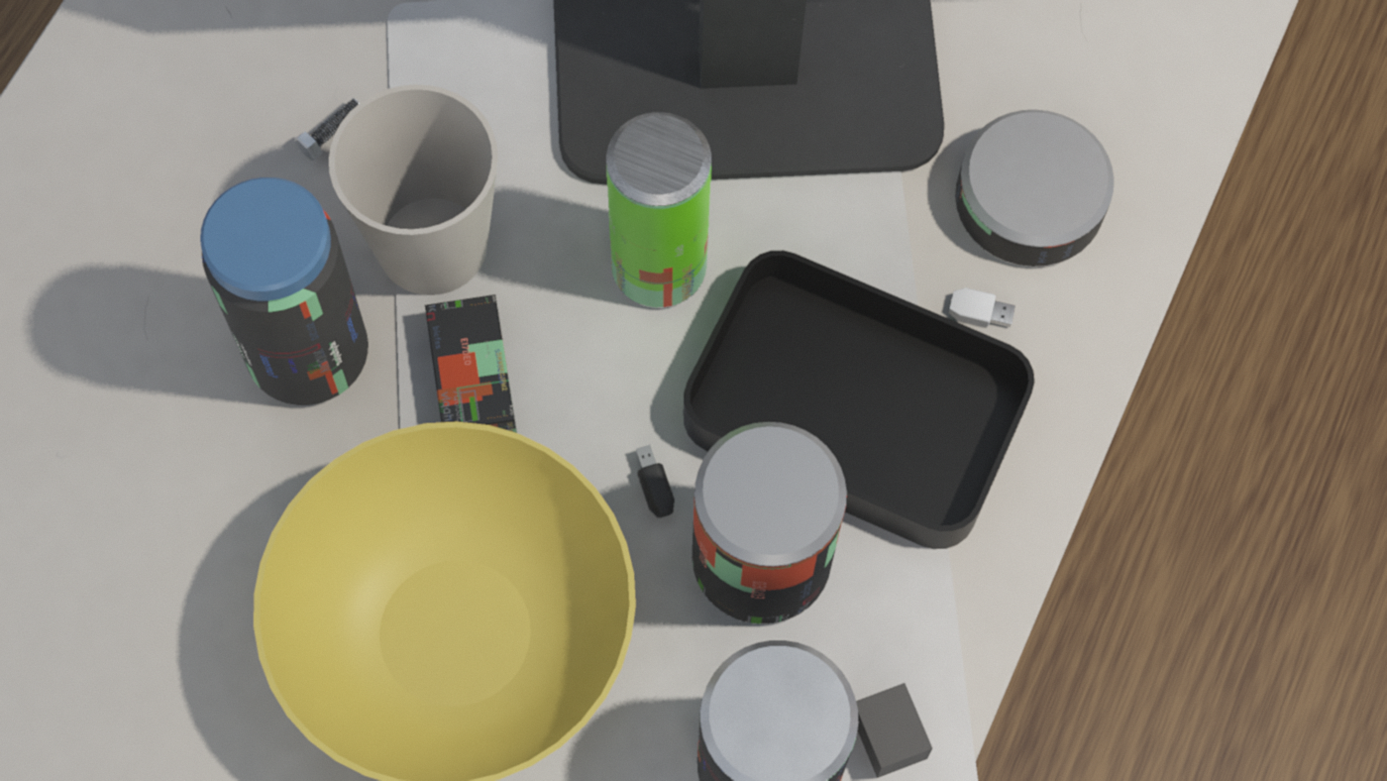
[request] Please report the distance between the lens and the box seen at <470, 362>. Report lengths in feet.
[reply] 4.0 ft
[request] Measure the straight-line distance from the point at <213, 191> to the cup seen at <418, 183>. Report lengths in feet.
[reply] 0.4 ft
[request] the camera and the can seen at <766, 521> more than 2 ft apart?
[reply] Yes
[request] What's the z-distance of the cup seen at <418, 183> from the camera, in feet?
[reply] 4.1 ft
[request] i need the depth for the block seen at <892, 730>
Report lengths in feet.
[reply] 3.7 ft
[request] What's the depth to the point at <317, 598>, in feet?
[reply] 3.8 ft
